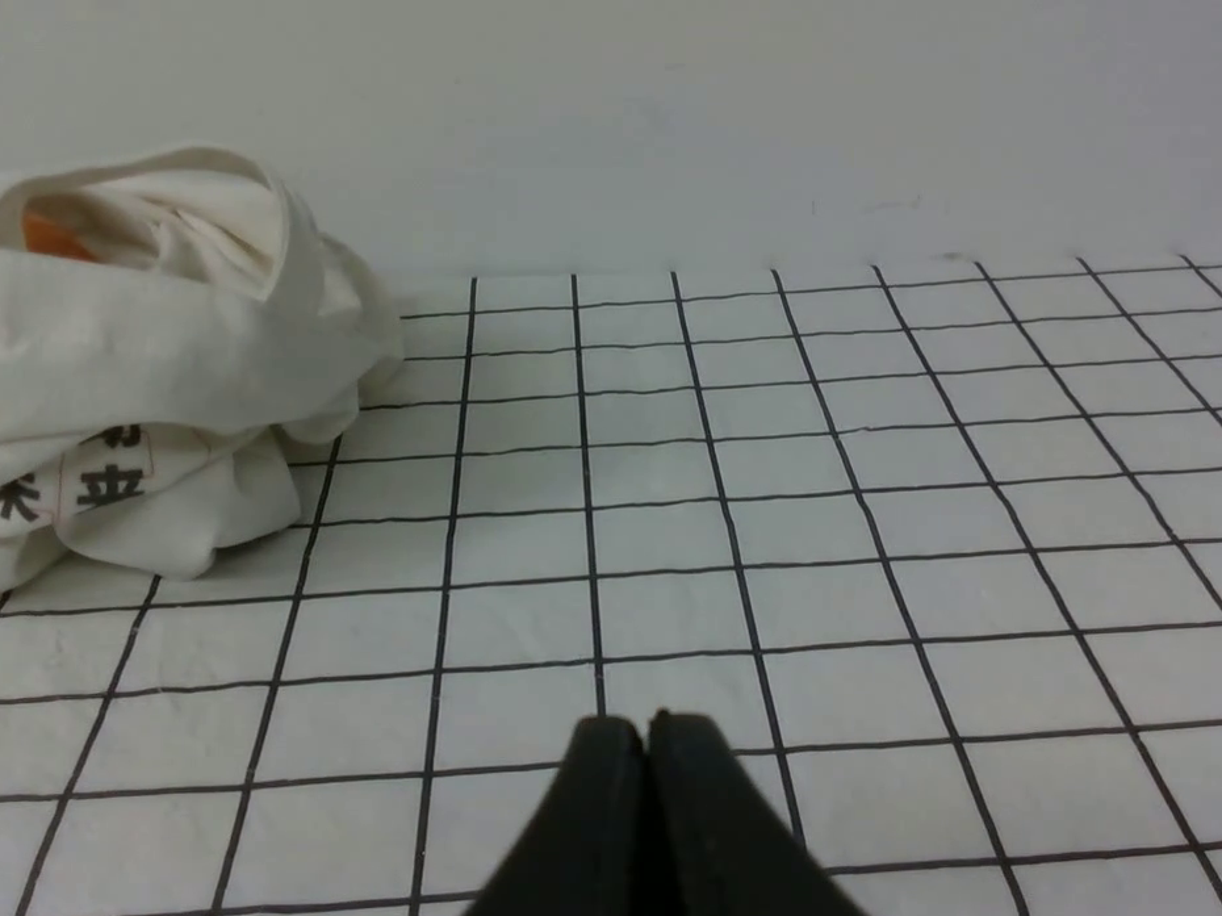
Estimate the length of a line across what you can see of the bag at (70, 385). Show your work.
Actual size ≈ 11.9 cm
Endpoints: (62, 171), (77, 554)
Size in pixels = sqrt((77 - 62)^2 + (554 - 171)^2) = 383 px
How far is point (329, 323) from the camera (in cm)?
36.6
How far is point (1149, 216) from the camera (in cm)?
57.2
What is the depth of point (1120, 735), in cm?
32.6
